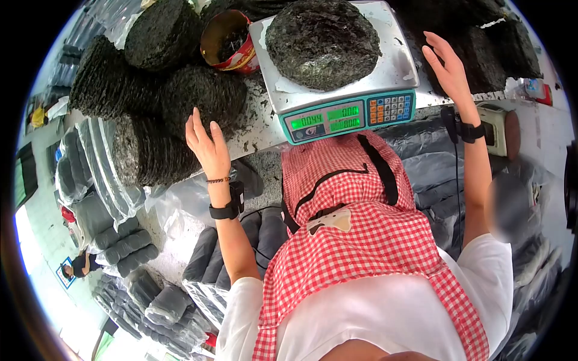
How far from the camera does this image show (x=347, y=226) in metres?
0.231

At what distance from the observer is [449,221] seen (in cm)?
65.9

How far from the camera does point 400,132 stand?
104.0 centimetres

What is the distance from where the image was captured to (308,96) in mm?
332

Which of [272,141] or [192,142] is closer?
[192,142]

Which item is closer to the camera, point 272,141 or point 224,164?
point 224,164

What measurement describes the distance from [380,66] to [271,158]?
1123mm

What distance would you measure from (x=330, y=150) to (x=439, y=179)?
113.9 centimetres

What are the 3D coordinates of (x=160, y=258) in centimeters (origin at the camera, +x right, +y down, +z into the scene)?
(-212.6, 111.8, 210.8)

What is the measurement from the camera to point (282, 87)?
330mm

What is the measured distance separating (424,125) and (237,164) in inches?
48.18

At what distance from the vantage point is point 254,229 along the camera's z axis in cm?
138.7

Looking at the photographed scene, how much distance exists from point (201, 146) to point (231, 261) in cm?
23.4

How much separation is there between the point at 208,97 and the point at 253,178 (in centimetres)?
91.3

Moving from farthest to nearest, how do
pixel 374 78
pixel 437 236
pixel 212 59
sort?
pixel 437 236 > pixel 212 59 > pixel 374 78

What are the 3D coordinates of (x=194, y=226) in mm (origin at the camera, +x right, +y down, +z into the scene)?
(-1090, 417, 1703)

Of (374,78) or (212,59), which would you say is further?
(212,59)

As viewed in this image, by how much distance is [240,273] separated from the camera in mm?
342

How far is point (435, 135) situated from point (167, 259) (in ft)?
11.220

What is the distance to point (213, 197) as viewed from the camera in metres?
0.328

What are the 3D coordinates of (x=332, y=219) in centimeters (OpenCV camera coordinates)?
(4.7, 4.5, 24.3)

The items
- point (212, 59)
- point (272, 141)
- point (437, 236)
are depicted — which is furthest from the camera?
point (437, 236)

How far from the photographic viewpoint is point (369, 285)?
17.0 centimetres
